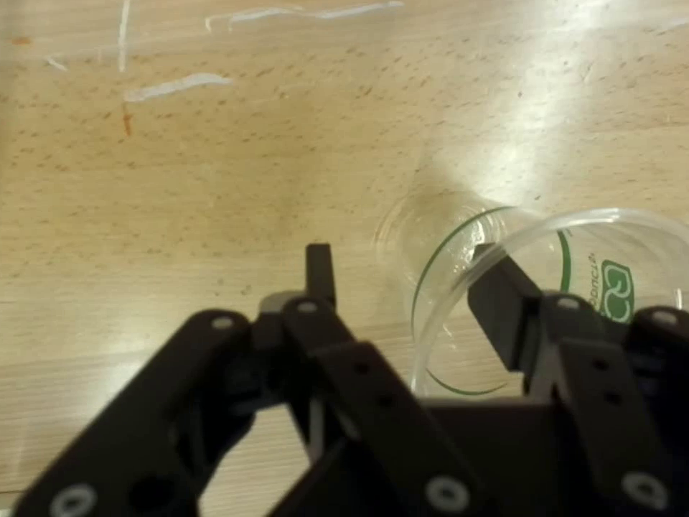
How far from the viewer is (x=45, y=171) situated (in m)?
0.227

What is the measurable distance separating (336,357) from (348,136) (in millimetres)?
163

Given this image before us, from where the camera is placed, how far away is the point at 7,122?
0.218m

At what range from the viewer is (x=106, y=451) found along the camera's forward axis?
0.079 m

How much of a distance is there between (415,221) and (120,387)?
0.173 meters

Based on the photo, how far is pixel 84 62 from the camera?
0.706ft

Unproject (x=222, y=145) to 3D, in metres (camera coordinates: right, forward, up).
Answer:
(-0.055, 0.236, 0.051)

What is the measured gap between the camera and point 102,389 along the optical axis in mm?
266

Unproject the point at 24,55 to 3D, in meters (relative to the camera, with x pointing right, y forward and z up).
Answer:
(-0.132, 0.211, 0.084)

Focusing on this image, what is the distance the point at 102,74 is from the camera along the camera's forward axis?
0.714 feet

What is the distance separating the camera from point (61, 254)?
239 mm

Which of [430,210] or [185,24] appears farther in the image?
[430,210]

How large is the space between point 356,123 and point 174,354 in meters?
0.164

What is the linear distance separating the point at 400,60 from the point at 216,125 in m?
0.087

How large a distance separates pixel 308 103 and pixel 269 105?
0.018 m

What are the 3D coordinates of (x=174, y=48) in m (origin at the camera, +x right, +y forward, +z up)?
(-0.071, 0.218, 0.088)

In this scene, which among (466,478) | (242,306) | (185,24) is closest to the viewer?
(466,478)

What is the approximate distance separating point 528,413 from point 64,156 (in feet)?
0.710

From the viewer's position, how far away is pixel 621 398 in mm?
88

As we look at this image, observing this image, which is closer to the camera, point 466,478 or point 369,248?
point 466,478

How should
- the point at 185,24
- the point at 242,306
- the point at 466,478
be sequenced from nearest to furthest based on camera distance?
the point at 466,478 → the point at 185,24 → the point at 242,306

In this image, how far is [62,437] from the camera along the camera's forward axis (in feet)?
0.884

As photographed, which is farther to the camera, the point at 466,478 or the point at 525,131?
the point at 525,131
